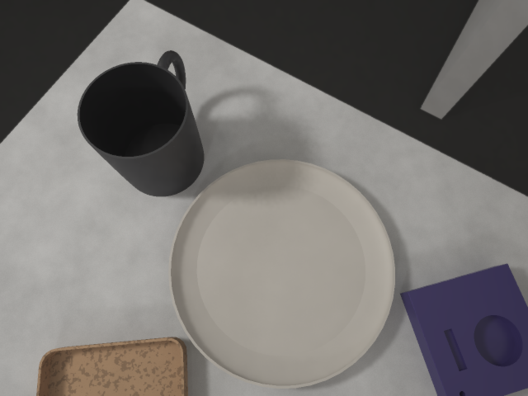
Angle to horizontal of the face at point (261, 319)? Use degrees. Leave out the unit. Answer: 0
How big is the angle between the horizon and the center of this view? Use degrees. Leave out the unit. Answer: 72
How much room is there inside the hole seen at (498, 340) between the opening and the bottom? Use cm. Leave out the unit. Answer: 1.1
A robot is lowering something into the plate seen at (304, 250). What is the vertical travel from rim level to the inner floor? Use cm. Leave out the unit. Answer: 1.2
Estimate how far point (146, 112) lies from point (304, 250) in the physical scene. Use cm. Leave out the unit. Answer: 20.8
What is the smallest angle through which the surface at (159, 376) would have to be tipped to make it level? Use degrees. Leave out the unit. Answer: 0
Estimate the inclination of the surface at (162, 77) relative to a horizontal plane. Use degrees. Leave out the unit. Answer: 90
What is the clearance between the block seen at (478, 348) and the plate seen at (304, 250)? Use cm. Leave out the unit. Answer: 1.0
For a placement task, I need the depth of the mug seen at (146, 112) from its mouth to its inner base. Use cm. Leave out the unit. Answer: 9.7
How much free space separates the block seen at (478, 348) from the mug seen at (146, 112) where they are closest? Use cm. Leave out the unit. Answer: 22.6
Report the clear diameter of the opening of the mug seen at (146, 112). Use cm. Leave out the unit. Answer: 8.4
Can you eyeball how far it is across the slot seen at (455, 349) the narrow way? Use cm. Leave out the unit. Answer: 0.7
